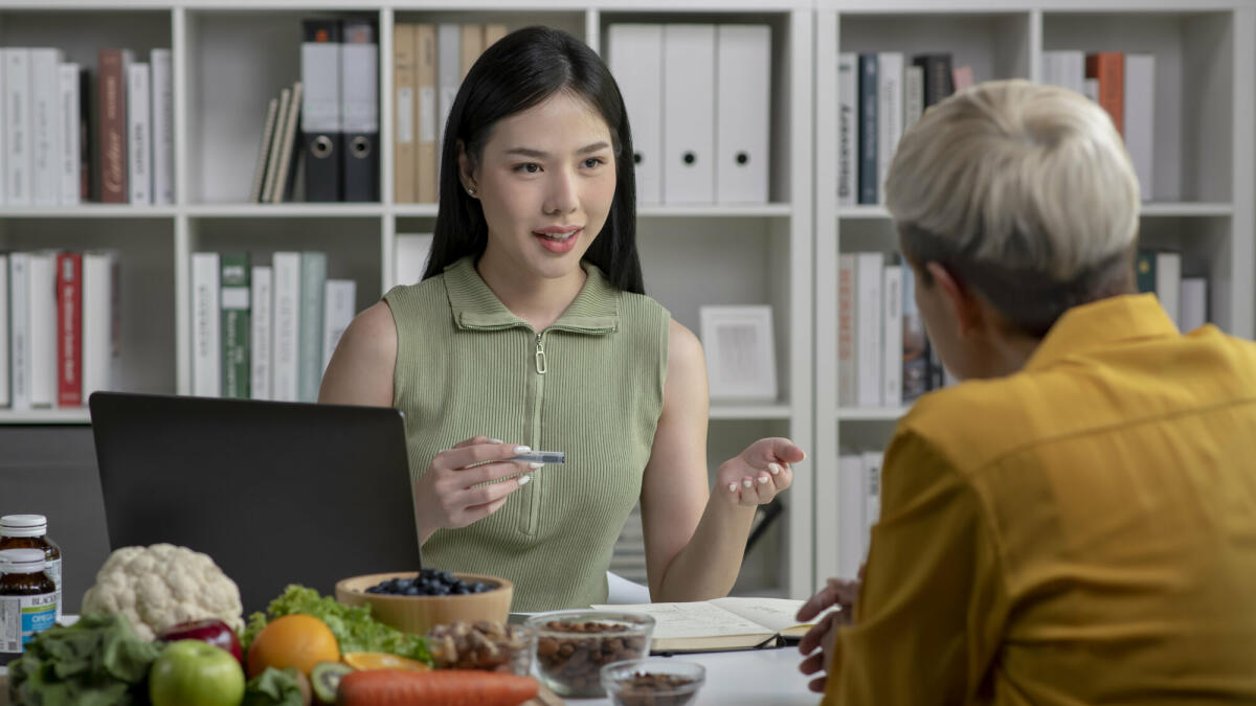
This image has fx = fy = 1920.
Looking at this picture, how long is the cauliflower?
a: 0.06 m b: 0.13 m
Answer: b: 0.13 m
distance camera the carrot
a: 0.98 m b: 0.63 m c: 1.52 m d: 0.41 m
Answer: c: 1.52 m
Please, the length of the wooden bowl @ (427, 605)?
a: 0.15 m b: 0.23 m c: 0.09 m
Answer: a: 0.15 m
Of the two, the wooden bowl @ (427, 605) and the open notebook, which one is farther back?
a: the open notebook b: the wooden bowl
Answer: a: the open notebook
